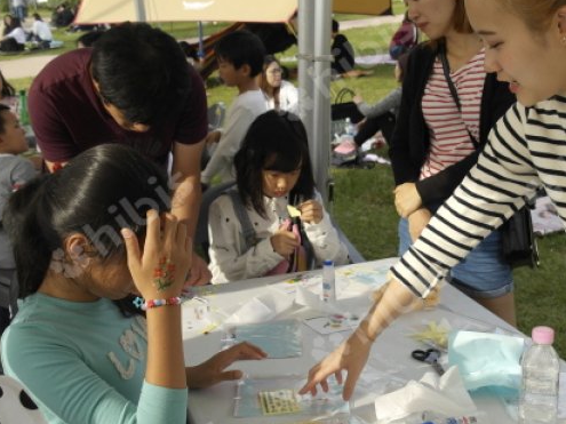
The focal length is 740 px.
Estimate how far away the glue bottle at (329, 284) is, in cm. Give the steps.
Opposite edges: (328, 260), (329, 302)
True span parallel to the image plane ≈ 12.2 cm
Span in the image = √((329 − 328)² + (302 − 260)²) = 42 px
Distance from the camera = focal length × true span / span in the image = 740 × 12.2 / 42 = 215.0 cm
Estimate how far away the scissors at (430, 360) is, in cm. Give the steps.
Opposite edges: (411, 351), (444, 370)
True span parallel to the image plane ≈ 9.0 cm
Span in the image = √((444 − 411)² + (370 − 351)²) = 38 px
Distance from the camera = focal length × true span / span in the image = 740 × 9.0 / 38 = 175.3 cm
